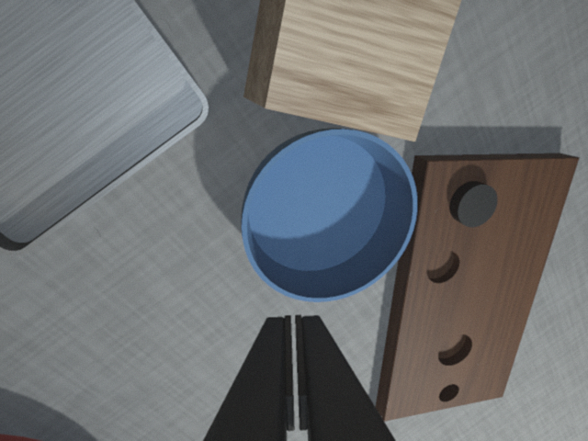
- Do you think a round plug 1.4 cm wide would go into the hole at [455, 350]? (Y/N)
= Y
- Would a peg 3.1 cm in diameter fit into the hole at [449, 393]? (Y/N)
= N
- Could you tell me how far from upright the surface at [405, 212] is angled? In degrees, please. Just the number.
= 6
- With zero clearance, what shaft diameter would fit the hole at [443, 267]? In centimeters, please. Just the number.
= 2.0
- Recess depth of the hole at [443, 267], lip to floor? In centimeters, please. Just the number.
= 0.5
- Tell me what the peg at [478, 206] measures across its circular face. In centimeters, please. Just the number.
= 2.3
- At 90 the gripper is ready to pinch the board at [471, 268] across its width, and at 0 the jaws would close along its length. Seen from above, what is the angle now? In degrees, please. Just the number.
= 86
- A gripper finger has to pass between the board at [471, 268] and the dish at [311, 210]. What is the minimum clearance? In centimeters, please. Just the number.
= 1.0
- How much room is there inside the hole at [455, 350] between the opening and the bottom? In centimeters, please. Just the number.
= 0.7
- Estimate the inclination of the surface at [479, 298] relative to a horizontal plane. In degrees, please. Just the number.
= 0
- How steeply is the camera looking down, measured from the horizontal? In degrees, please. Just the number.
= 64
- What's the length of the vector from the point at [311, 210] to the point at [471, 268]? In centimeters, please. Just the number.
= 10.1
